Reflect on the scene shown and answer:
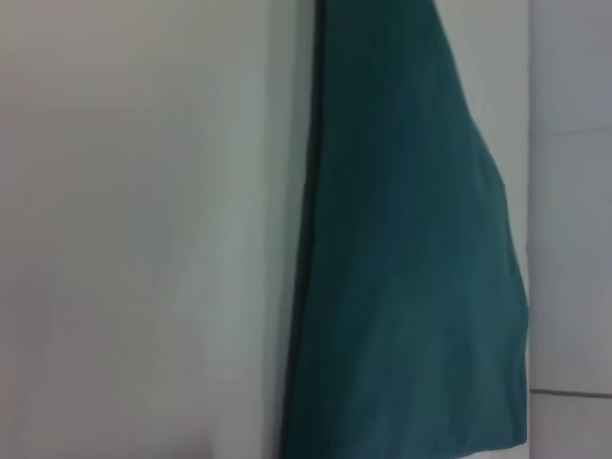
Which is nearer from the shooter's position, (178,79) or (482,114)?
(178,79)

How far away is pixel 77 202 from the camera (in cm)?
13.8

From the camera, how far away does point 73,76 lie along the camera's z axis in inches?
5.45

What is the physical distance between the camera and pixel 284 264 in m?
0.221

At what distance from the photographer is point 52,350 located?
13.1 cm

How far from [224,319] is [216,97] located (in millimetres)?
72

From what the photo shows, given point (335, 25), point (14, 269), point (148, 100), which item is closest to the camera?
point (14, 269)

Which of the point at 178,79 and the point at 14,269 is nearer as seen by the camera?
the point at 14,269

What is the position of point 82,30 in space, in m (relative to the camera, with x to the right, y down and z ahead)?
(-0.052, -0.049, 0.142)

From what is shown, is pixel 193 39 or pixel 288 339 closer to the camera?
pixel 193 39

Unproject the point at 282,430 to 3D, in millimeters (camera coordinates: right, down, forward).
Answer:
(-6, 72, 214)

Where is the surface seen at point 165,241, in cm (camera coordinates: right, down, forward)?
(-3.7, 0.2, 16.3)

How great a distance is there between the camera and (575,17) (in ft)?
2.954

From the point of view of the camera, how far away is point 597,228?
2.569 feet

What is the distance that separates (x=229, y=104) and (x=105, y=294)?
0.080 meters

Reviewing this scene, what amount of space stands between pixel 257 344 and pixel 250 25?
11.3 cm

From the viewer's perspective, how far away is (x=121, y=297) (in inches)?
5.86

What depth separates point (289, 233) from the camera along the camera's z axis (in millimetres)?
225

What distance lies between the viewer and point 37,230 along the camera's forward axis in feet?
0.421

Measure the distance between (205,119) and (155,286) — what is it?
0.056 m

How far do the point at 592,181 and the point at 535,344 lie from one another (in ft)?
0.785

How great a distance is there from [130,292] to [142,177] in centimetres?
3.1

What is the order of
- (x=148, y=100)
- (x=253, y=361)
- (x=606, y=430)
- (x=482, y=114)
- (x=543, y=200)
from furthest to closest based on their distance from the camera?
(x=543, y=200) > (x=606, y=430) > (x=482, y=114) > (x=253, y=361) > (x=148, y=100)
